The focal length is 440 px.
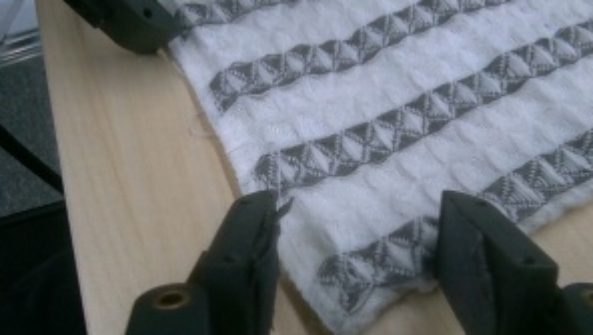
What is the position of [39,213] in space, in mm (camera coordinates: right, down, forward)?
(-167, 30, 289)

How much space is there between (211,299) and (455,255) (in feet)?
0.154

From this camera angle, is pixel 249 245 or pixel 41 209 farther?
pixel 41 209

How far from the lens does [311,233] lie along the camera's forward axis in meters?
0.115

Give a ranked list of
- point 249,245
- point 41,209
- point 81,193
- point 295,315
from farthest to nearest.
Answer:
1. point 41,209
2. point 81,193
3. point 295,315
4. point 249,245

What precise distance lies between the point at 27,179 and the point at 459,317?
3.005 feet

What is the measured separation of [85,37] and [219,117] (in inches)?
2.63

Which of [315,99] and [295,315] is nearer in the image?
[295,315]

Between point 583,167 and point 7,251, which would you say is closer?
point 583,167

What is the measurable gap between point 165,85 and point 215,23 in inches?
1.19

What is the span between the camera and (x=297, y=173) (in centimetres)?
12.5

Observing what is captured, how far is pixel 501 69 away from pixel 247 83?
0.084m

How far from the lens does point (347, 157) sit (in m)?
0.127

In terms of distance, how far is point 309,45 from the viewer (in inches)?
6.02

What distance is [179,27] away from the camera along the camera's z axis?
153 millimetres

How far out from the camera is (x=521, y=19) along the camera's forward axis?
0.154m

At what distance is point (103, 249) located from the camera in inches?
4.70

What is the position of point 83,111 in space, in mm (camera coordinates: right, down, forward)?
(-69, -18, 146)

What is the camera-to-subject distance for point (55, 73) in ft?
0.511

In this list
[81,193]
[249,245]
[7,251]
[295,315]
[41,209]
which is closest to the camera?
[249,245]

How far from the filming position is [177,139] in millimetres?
137

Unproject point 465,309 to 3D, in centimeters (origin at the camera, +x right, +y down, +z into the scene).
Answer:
(3.1, 2.6, 7.8)
